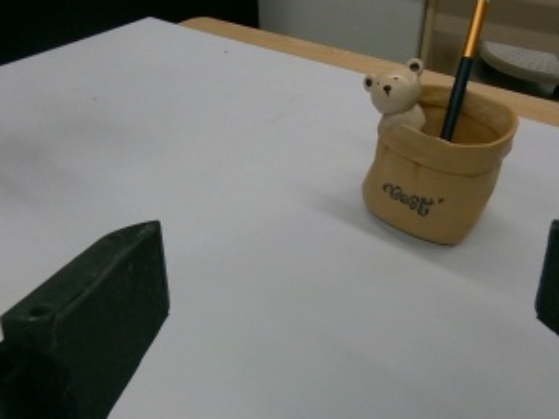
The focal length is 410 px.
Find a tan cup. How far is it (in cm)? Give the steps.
Pixel: (431, 178)
Edge pixels: (379, 138), (493, 183)
Span in the image = sqrt((493 - 379)^2 + (183 - 138)^2) = 123 px
Actual span ≈ 7.0 cm
Distance from the camera = focal length * actual span / span in the image = 410 * 7.0 / 123 = 23.3 cm
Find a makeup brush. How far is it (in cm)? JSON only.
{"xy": [456, 102], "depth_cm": 24.2}
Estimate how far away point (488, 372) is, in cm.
19.9
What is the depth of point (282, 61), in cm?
49.4
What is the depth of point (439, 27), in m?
1.394
